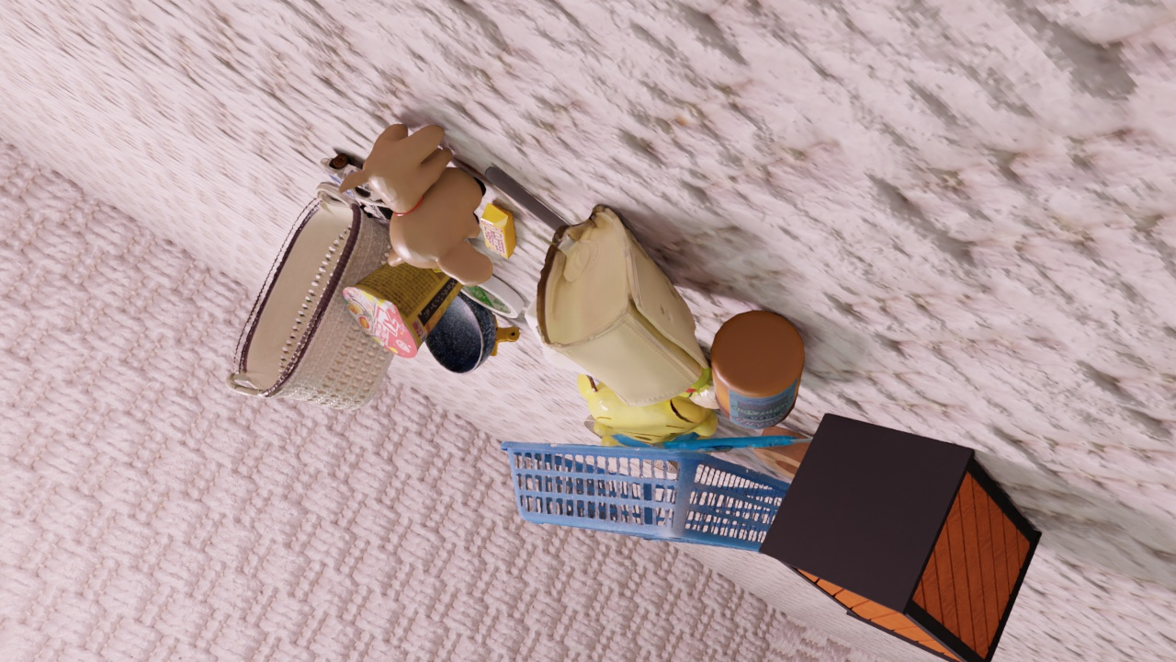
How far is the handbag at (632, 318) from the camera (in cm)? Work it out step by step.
Endpoints: (557, 230), (675, 397)
Real size ≈ 15.0 cm
Size in pixels = √((675 − 557)² + (397 − 230)²) = 204 px
Focal length ≈ 840 px
Depth = focal length × real size ÷ size in pixels = 840 × 15.0 ÷ 204 = 61.8 cm
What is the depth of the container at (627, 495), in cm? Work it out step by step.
Endpoints: (512, 477), (780, 506)
Real size ≈ 32.8 cm
Size in pixels = √((780 − 512)² + (506 − 477)²) = 270 px
Depth = focal length × real size ÷ size in pixels = 840 × 32.8 ÷ 270 = 102.0 cm
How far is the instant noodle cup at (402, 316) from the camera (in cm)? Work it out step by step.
Endpoints: (344, 288), (422, 343)
Real size ≈ 10.2 cm
Size in pixels = √((422 − 344)² + (343 − 288)²) = 95 px
Depth = focal length × real size ÷ size in pixels = 840 × 10.2 ÷ 95 = 90.2 cm
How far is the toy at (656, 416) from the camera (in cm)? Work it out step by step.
Endpoints: (579, 392), (718, 424)
Real size ≈ 16.1 cm
Size in pixels = √((718 − 579)² + (424 − 392)²) = 143 px
Depth = focal length × real size ÷ size in pixels = 840 × 16.1 ÷ 143 = 94.6 cm
